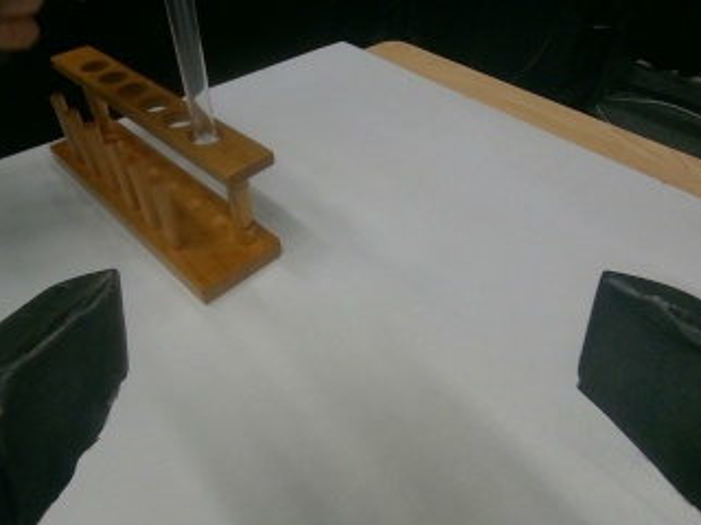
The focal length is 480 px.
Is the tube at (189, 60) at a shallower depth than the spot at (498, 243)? Yes.
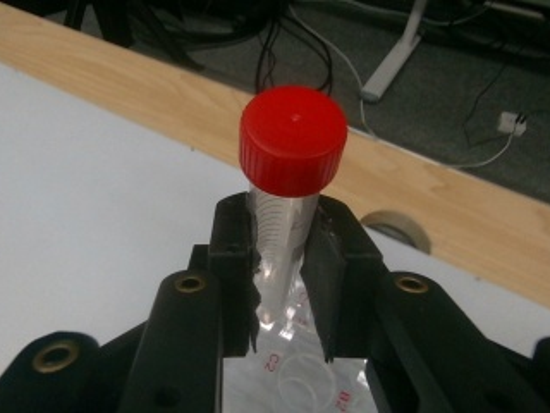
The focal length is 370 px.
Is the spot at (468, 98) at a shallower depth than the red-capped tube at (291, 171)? No.
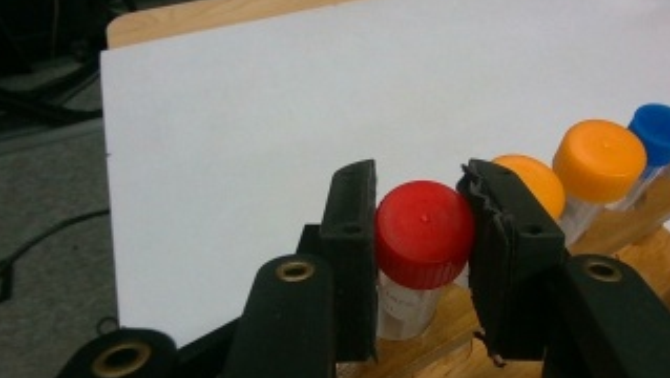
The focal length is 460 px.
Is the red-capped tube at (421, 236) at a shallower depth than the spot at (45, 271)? Yes.
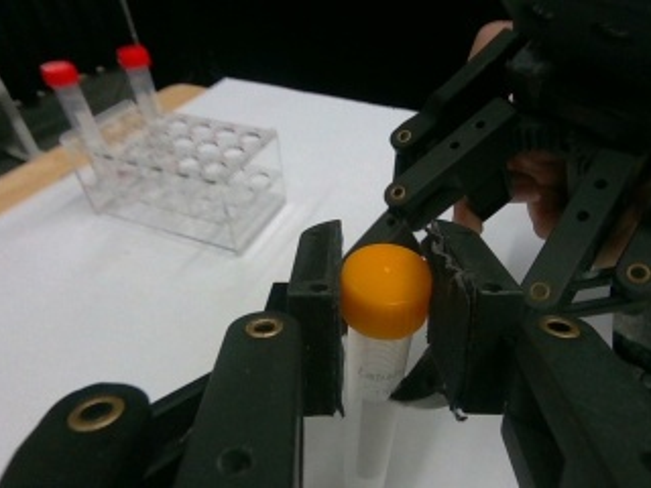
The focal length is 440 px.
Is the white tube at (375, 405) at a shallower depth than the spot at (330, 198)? Yes.
